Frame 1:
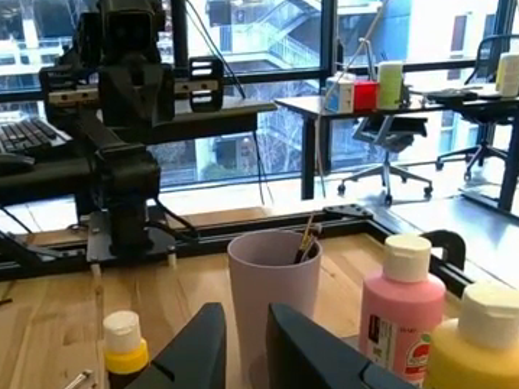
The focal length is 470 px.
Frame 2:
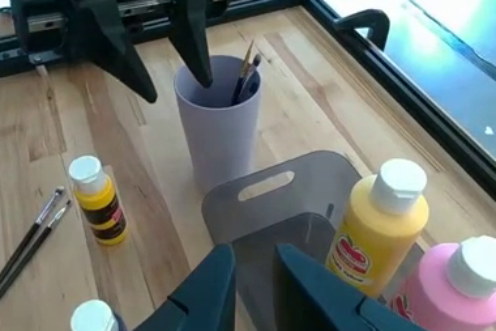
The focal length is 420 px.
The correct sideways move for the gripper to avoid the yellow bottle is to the left.
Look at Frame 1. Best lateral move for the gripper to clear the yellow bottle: left.
